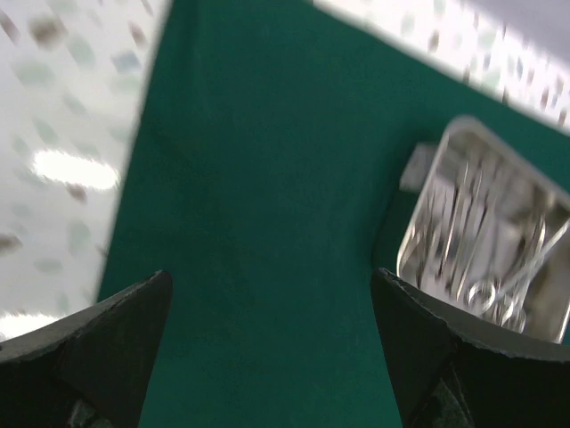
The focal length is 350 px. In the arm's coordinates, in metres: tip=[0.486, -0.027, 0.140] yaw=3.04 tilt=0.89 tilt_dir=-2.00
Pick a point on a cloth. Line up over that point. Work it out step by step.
Cloth: at (268, 223)
Where the gripper would land: (216, 247)
Gap right in the image ~ 0.040 m
Gap up in the image ~ 0.018 m
Image right, in the arm's axes = (cos(yaw), sin(yaw)) = (cos(3.04), sin(3.04)) = (-0.995, 0.101)
Image up, in the arm's axes = (-sin(yaw), cos(yaw)) = (-0.101, -0.995)
Move = gap right * image right + gap up * image up = 0.040 * (-0.995, 0.101) + 0.018 * (-0.101, -0.995) = (-0.042, -0.014) m
New position = tip + move = (0.486, -0.027) + (-0.042, -0.014) = (0.444, -0.041) m
Distance to move = sqrt((-0.042)**2 + (-0.014)**2) = 0.044 m
Lined up before the move (within 0.02 m)? 0.044 >= 0.02, so no
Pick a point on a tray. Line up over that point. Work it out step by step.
Tray: at (486, 241)
Where the gripper would land: (216, 247)
Gap right in the image ~ 0.291 m
Gap up in the image ~ -0.003 m
Image right, in the arm's axes = (cos(yaw), sin(yaw)) = (cos(3.04), sin(3.04)) = (-0.995, 0.101)
Image up, in the arm's axes = (-sin(yaw), cos(yaw)) = (-0.101, -0.995)
Move = gap right * image right + gap up * image up = 0.291 * (-0.995, 0.101) + (-0.003) * (-0.101, -0.995) = (-0.289, 0.032) m
New position = tip + move = (0.486, -0.027) + (-0.289, 0.032) = (0.197, 0.005) m
Distance to move = sqrt((-0.289)**2 + 0.032**2) = 0.291 m
Lined up before the move (within 0.02 m)? 0.291 >= 0.02, so no
